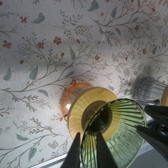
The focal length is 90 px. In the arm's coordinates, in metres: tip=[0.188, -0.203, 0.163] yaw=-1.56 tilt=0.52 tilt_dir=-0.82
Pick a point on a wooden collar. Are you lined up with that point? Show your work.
Wooden collar: pixel (84, 102)
Going straight down, the gripper lands at: (73, 115)
Offset right in the image ≈ 0.018 m
Offset up in the image ≈ 0.018 m
Image right, in the arm's axes = (cos(yaw), sin(yaw)) = (cos(-1.56), sin(-1.56)) = (0.011, -1.000)
Image up, in the arm's axes = (-sin(yaw), cos(yaw)) = (1.000, 0.011)
Move = offset right × image right + offset up × image up = 0.018 × (0.011, -1.000) + 0.018 × (1.000, 0.011) = (0.018, -0.018) m
New position = tip + move = (0.188, -0.203) + (0.018, -0.018) = (0.206, -0.221) m
Distance to move = √(0.018² + (-0.018)²) = 0.025 m
Lined up (within 0.02 m)? 0.025 ≥ 0.02, so no
